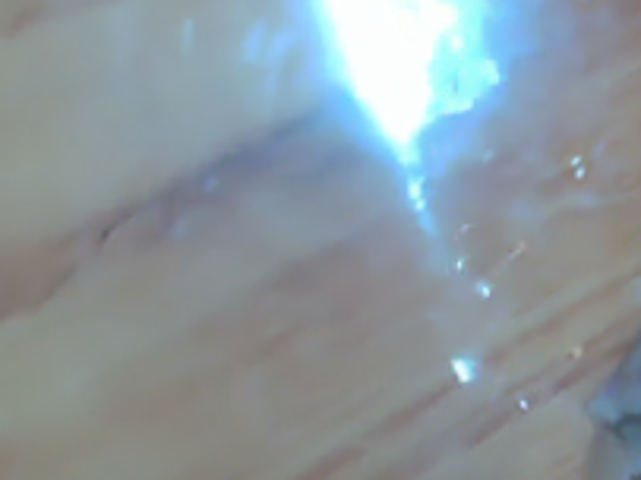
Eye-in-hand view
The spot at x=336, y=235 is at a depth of 307 mm.
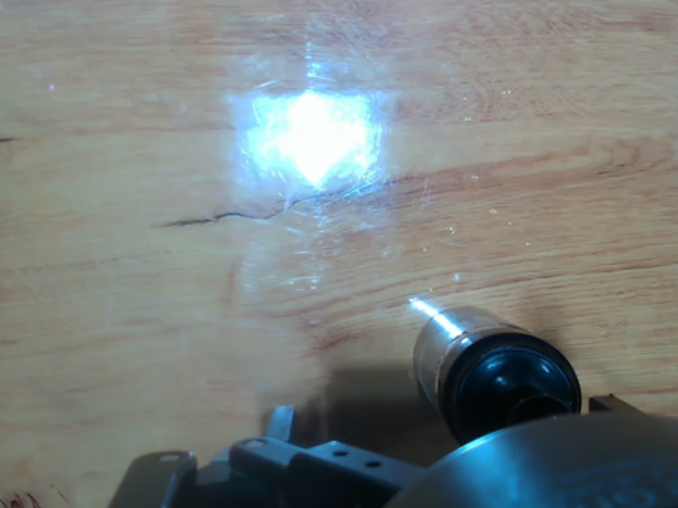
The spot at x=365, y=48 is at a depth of 423 mm.
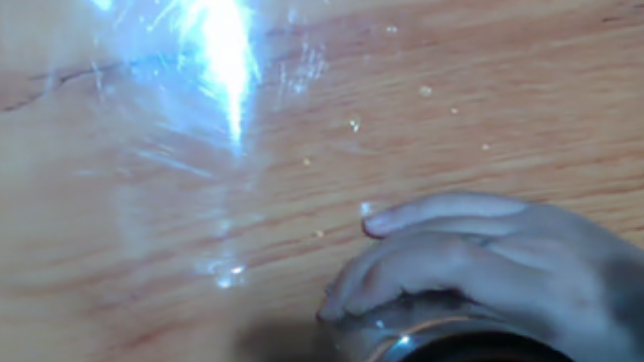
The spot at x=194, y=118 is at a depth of 296 mm.
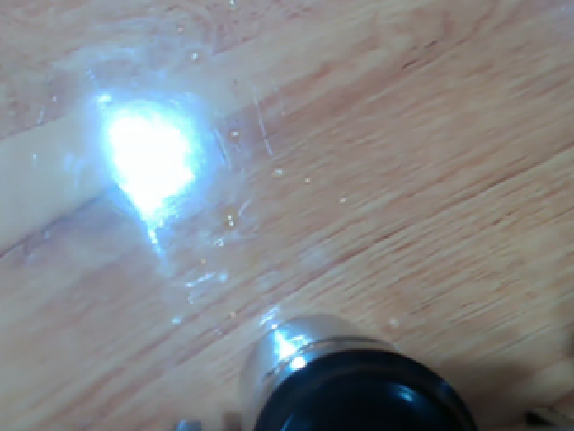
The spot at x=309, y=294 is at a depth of 315 mm.
